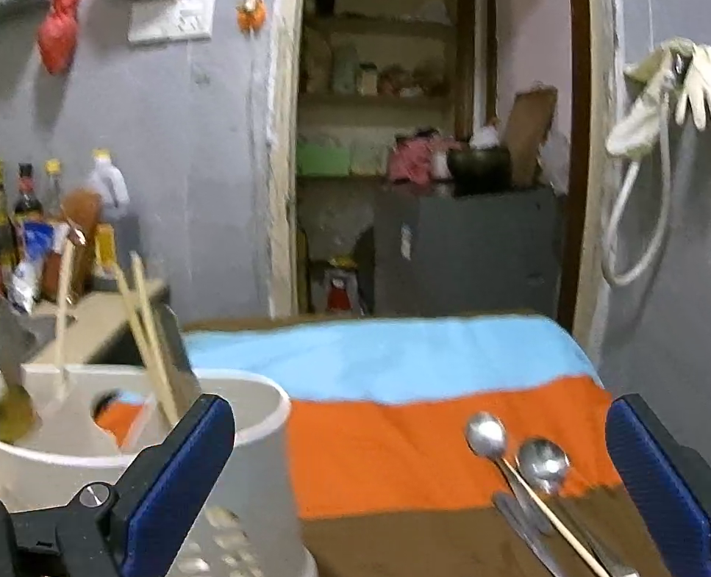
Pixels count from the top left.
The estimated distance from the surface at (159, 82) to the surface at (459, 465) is 0.810 m.
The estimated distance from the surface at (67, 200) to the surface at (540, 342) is 0.829 m.
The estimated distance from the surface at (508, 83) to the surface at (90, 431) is 1.914 m.
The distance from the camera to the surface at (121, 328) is 0.595 m.
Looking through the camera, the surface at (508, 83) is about 1.684 m away.
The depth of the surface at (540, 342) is 0.500 m.
